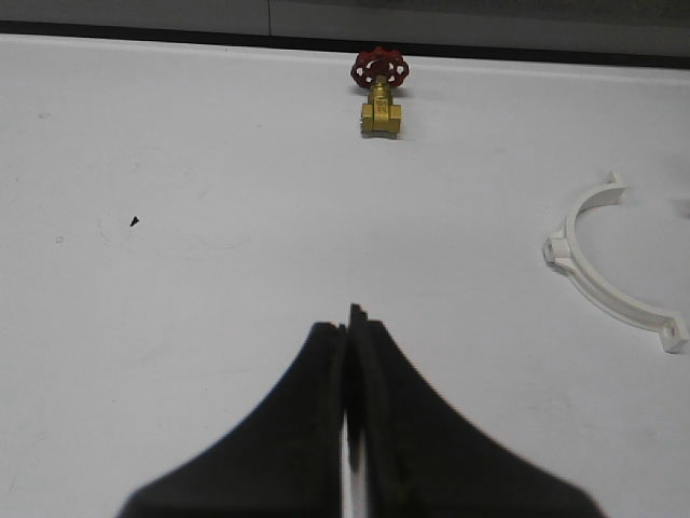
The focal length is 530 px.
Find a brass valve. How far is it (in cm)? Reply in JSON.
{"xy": [380, 70], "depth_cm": 48.1}
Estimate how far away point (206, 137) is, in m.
0.454
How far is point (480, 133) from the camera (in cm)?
47.8
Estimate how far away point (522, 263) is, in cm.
39.3
